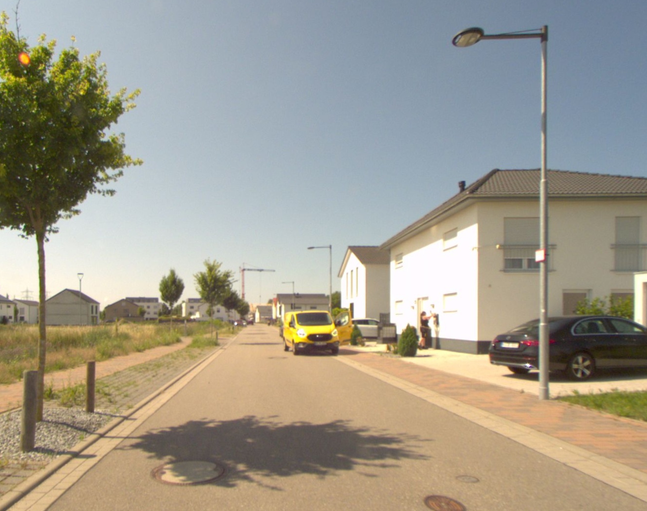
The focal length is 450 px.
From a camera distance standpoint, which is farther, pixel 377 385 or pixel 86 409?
pixel 377 385

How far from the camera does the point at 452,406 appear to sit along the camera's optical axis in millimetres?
8396

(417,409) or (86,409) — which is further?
(417,409)

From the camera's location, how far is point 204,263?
98.8 ft

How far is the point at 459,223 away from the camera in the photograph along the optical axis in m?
19.9

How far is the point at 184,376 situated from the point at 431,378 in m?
6.89

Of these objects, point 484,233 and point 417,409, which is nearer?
point 417,409

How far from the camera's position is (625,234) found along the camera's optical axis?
19.1 metres

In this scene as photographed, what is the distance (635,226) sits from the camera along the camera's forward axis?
1919 centimetres

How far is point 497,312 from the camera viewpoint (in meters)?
17.9

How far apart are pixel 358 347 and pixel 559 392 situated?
53.3 feet

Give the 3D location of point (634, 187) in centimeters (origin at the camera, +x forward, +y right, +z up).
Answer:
(1999, 1119, 226)

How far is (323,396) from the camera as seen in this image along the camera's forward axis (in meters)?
9.34

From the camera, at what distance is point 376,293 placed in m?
33.9

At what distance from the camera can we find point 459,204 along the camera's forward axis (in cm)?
1827

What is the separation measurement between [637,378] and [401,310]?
14824 mm

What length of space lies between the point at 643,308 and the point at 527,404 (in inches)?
295

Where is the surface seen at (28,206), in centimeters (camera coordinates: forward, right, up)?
(540, -390, 67)

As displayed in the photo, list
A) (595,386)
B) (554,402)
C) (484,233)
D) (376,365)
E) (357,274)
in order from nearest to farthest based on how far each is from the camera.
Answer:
(554,402) → (595,386) → (376,365) → (484,233) → (357,274)

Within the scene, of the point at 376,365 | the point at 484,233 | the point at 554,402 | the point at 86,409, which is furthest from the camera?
the point at 484,233

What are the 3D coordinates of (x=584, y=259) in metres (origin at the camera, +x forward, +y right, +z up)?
(18.63, 9.14, -0.38)

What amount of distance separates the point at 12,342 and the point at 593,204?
3076 cm

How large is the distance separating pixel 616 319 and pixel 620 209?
5.43 m
